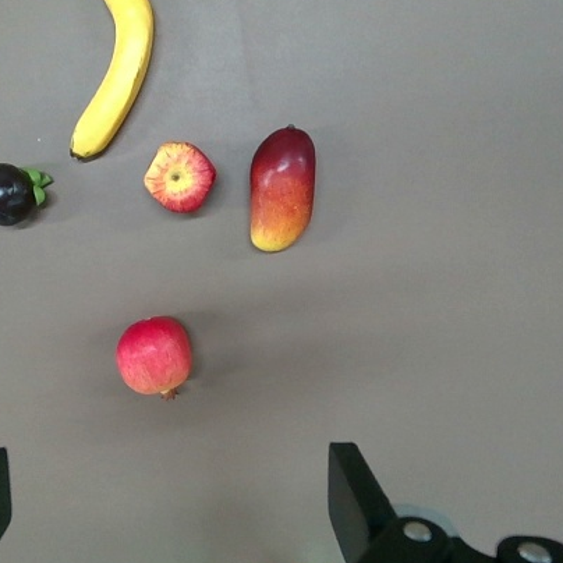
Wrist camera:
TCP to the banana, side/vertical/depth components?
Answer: Left 3.0 in, up 8.4 in, forward 14.3 in.
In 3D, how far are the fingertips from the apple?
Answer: 14.3 in.
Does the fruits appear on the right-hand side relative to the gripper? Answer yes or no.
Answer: No.
